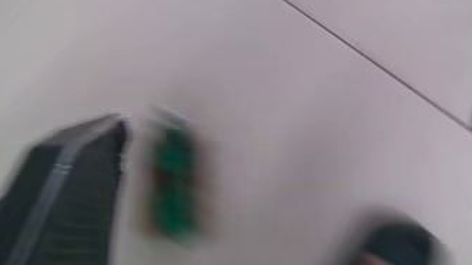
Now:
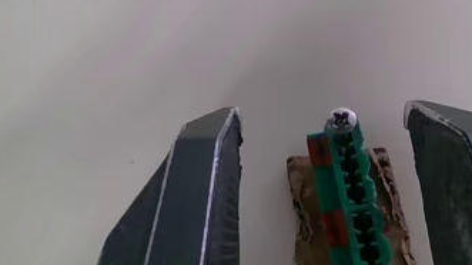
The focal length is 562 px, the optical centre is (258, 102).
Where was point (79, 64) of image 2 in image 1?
[9, 64]
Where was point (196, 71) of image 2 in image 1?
[83, 76]
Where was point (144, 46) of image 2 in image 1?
[53, 56]
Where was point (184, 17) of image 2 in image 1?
[81, 40]
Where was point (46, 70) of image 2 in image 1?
out of view
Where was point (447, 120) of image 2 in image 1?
on the gripper
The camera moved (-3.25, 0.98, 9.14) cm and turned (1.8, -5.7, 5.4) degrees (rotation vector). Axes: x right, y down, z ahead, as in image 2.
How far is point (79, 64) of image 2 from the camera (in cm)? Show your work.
Match in image 1: (9, 64)
Lens distortion: small
Corrected for the turn = (9, 64) rotated by (-1.8, 5.7, -5.4) degrees = (72, 103)
Shift in y = 103 - 64 = 39 px
Pixels from centre = 103 - 102 = 1 px
Depth = (focal length * move down - pixels from centre * move ahead) / shift = (562 * 0.98 - 1 * 9.14) / 39 = (550.76 - 9.14) / 39 = 541.62 / 39 = 13.9 cm
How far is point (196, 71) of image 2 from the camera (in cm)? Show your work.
Match in image 1: (83, 76)
Lens distortion: small
Corrected for the turn = (83, 76) rotated by (-1.8, 5.7, -5.4) degrees = (142, 108)
Shift in x = 142 - 196 = -54 px
Pixels from centre = 142 - 258 = -116 px
Depth = (focal length * move right - pixels from centre * move ahead) / shift = (562 * (-3.25) - (-116) * 9.14) / (-54) = (-1826.5 - (-1060.24)) / (-54) = -766.26 / (-54) = 14.2 cm
